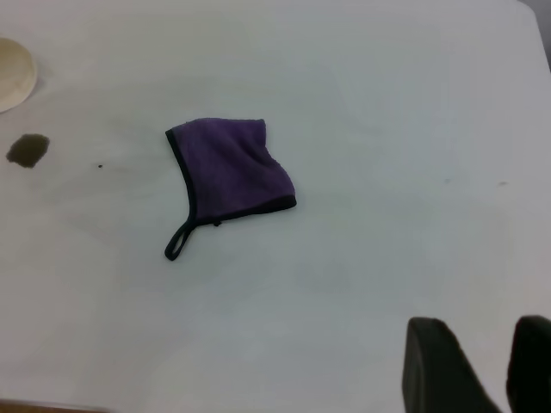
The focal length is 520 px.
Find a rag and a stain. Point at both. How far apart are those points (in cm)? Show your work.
Rag: at (228, 168), depth ≈ 55.9 cm
Stain: at (27, 151), depth ≈ 57.3 cm
Gap in the image plane ≈ 21.9 cm
Depth gap = 57.3 - 55.9 = 1.4 cm
Straight-line distance = √(gap in the image plane² + depth gap²) = √(21.9² + 1.4²) = 21.9 cm
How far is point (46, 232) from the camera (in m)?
0.524
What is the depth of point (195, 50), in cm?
65.7
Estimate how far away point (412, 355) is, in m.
0.114
